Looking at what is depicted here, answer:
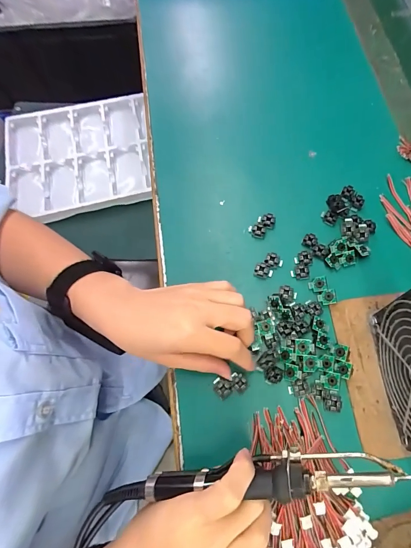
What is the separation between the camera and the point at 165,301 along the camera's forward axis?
265 mm

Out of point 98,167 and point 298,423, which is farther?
point 98,167

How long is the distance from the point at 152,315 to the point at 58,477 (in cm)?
15.6

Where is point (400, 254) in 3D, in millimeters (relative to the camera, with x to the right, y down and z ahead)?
(209, -19, 304)

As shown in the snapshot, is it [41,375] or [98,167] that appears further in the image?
[98,167]

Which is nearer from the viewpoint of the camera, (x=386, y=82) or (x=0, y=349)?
(x=0, y=349)

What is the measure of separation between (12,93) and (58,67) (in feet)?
0.498

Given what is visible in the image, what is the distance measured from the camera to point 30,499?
0.832 ft

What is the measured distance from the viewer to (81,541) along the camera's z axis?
0.237 metres

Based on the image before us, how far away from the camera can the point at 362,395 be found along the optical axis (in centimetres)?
26.2

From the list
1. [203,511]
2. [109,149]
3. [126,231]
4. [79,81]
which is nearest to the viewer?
[203,511]

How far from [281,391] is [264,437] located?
42mm

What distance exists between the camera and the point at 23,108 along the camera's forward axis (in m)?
0.856

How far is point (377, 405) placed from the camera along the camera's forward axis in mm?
256

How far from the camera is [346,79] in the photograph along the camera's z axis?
0.511m

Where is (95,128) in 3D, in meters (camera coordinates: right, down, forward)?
(-0.246, -0.337, 0.817)

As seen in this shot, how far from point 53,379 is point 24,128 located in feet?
2.395

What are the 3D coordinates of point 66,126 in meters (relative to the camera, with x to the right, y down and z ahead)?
(-0.304, -0.334, 0.808)

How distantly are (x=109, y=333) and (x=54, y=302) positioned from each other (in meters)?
0.064

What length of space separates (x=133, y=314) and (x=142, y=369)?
172mm

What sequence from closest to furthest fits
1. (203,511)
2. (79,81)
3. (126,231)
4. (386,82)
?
1. (203,511)
2. (386,82)
3. (126,231)
4. (79,81)

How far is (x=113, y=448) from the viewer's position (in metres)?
0.390

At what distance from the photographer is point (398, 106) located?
0.399 m
